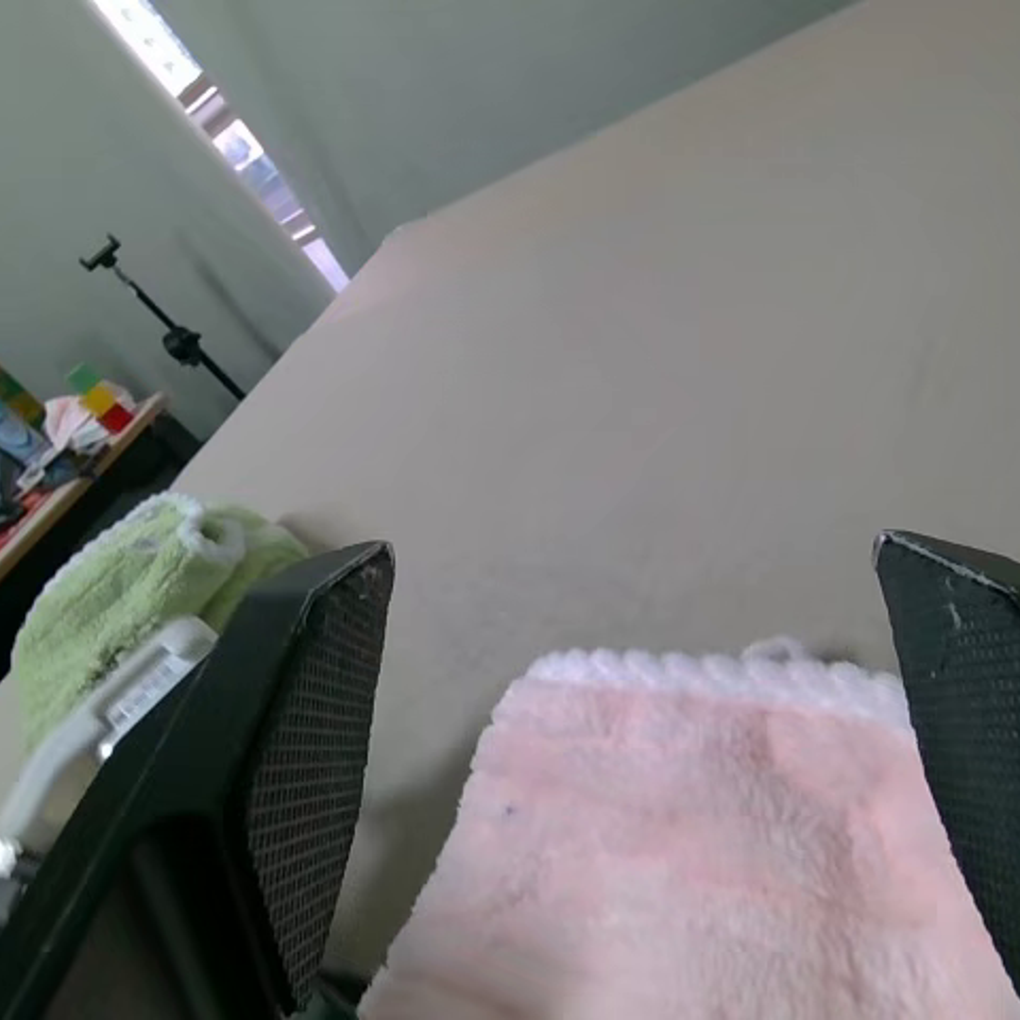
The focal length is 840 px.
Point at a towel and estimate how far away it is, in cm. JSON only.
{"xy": [183, 557], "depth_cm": 39.7}
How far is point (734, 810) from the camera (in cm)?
19.2
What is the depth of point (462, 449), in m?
0.45
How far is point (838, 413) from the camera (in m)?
0.29
